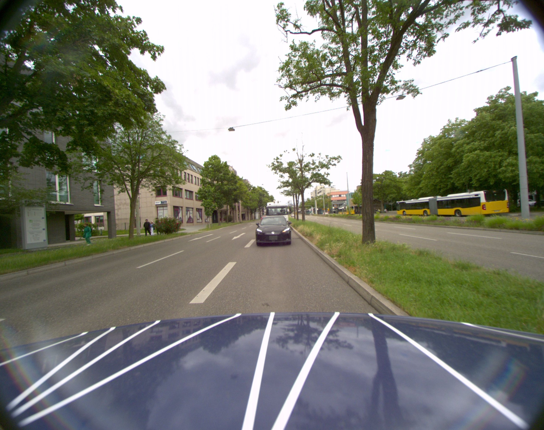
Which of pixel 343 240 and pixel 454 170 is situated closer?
pixel 343 240

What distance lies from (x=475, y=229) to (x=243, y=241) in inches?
667

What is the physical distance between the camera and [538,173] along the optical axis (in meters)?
19.5

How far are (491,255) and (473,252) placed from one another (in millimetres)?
677

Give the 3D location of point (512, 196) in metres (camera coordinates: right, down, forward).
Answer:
(29.63, -2.59, 23.67)

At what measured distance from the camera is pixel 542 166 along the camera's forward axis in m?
20.7

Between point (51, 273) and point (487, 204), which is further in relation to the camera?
point (487, 204)

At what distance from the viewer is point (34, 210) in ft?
37.6

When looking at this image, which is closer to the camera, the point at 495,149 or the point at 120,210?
the point at 495,149

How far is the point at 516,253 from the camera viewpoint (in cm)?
707

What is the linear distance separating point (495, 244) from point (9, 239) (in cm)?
3039

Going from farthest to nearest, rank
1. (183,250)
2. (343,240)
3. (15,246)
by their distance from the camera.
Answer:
(15,246)
(183,250)
(343,240)

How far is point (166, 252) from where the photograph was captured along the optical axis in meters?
9.53

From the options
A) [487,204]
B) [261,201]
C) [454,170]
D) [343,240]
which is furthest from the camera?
[261,201]

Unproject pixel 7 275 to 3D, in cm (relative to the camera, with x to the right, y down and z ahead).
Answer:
(-779, 171, 560)

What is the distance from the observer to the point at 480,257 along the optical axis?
6.71 metres

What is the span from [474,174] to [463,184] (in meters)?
4.09

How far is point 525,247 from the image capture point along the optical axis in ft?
26.6

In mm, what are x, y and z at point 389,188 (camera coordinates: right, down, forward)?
(35430, -8862, 58262)

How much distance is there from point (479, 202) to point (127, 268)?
33.4 meters

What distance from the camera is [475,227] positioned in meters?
14.2

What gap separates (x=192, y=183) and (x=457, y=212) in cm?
4286

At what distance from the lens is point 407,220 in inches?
874
